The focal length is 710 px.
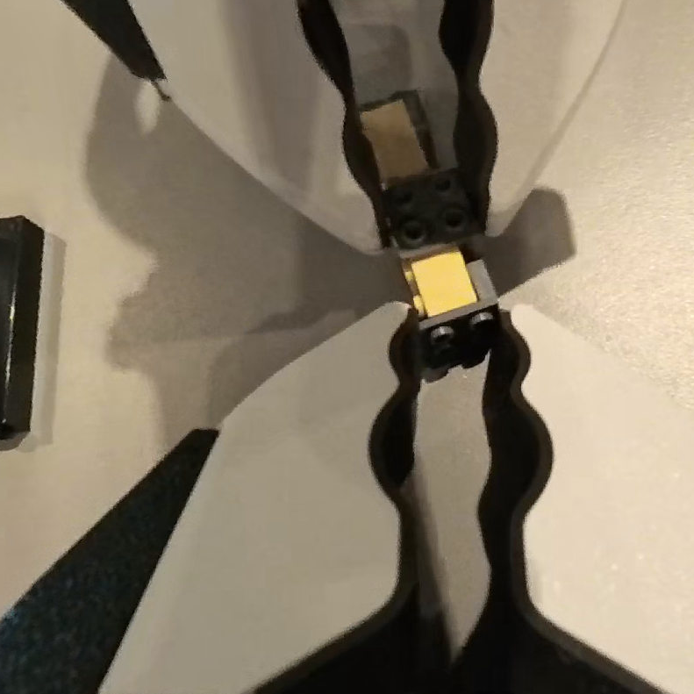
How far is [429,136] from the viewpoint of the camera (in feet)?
0.514

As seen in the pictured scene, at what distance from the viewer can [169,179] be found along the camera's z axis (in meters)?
0.179

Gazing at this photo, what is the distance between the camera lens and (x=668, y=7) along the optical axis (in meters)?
0.157

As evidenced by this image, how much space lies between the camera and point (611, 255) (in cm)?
14.3

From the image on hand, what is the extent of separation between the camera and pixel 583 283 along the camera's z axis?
14.3cm

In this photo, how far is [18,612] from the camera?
7.7 centimetres

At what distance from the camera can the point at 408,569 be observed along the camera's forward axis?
0.075 m
